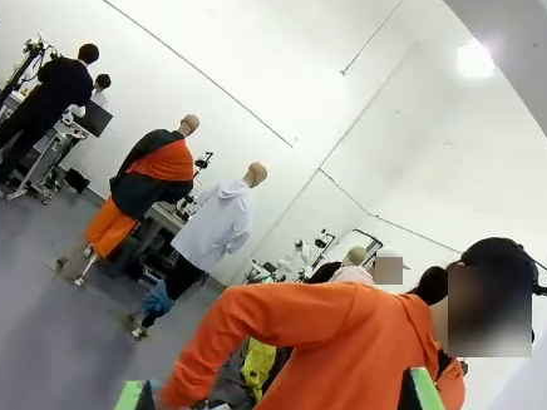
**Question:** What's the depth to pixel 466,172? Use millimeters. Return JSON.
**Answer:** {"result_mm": 5211}

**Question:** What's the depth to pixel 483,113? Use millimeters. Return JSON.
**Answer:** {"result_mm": 5535}

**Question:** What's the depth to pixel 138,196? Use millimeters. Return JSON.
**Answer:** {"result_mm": 3448}

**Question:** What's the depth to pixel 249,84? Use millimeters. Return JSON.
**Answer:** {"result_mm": 6019}

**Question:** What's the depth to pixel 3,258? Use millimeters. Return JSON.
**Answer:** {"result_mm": 2871}

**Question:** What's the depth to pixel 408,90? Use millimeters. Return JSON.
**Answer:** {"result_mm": 6389}

